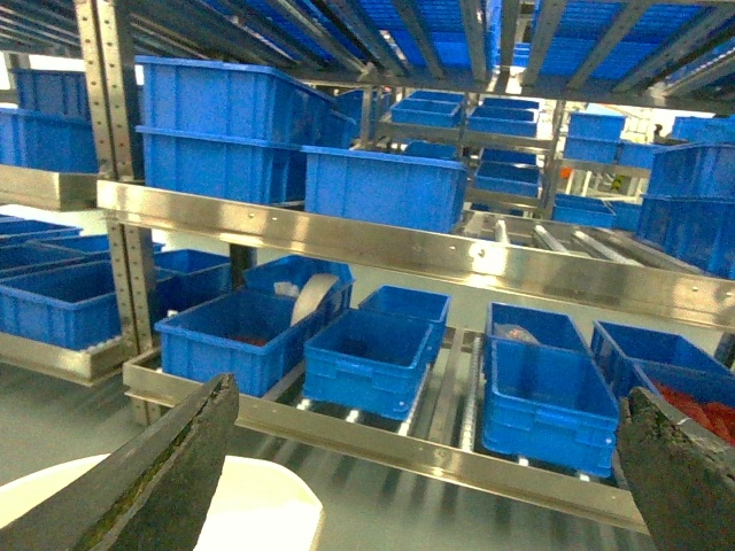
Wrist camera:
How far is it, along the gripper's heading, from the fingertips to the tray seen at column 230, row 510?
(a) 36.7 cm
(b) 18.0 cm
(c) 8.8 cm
(c) 8.8 cm

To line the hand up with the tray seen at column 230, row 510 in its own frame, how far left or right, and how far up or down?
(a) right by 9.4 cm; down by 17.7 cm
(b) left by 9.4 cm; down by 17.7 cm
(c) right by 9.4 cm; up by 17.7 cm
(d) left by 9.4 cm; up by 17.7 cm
(b) left by 9.4 cm; down by 17.7 cm

